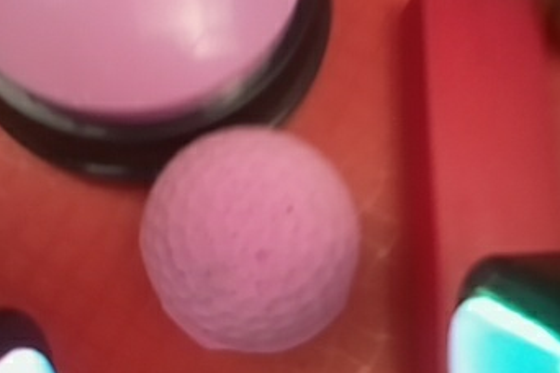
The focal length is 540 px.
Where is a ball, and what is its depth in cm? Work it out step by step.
Pixel: (249, 238)
Edges: (250, 128), (250, 350)
Apparent size = 350 - 128 = 222 px
Real size ≈ 3.8 cm
Depth = focal length * real size / apparent size = 540 * 3.8 / 222 = 9.2 cm
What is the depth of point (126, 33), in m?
0.095
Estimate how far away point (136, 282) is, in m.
0.117
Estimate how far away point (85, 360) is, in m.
0.113
